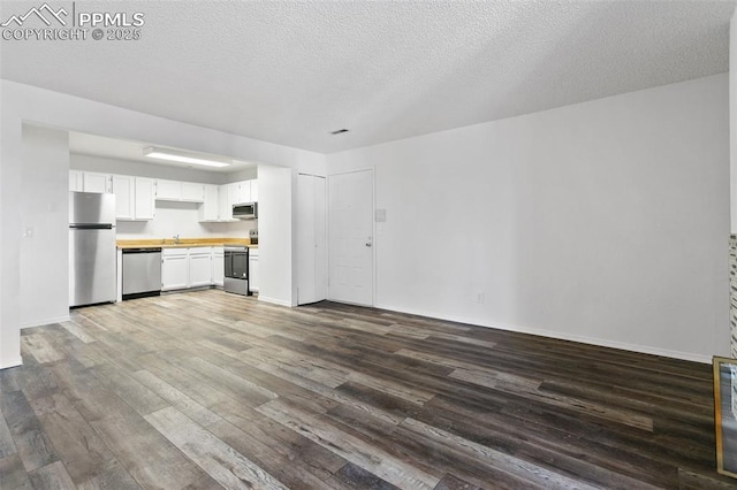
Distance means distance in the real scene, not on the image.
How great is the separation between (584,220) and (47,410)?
4775 mm

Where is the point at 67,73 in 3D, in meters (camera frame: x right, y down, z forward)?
(-2.46, -1.41, 2.84)

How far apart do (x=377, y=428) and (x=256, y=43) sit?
267cm

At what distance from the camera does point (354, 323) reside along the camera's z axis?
4469mm

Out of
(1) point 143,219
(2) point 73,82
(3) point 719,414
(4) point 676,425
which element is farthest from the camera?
(1) point 143,219

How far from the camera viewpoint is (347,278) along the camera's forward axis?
5727mm

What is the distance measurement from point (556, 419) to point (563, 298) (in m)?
1.90

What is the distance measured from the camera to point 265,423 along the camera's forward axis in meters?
2.14

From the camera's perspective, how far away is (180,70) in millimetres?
2814

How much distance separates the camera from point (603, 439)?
1962mm

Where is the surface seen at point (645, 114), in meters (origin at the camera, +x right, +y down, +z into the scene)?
(2.64, -1.25, 3.31)

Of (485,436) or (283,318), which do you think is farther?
(283,318)

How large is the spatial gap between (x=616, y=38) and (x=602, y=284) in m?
2.25

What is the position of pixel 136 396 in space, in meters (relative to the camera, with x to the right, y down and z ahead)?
(-1.67, 1.09, 2.50)

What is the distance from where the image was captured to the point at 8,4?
204 cm

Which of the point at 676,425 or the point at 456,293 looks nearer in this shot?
the point at 676,425

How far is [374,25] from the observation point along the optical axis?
7.36 ft

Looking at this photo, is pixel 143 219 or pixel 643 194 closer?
pixel 643 194

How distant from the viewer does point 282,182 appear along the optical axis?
18.4 feet

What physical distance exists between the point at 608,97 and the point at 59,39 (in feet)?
15.2

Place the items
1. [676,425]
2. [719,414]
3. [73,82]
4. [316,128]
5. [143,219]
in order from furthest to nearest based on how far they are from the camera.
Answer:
[143,219] → [316,128] → [73,82] → [676,425] → [719,414]

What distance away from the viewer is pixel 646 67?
9.38ft

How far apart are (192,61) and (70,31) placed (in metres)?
0.73
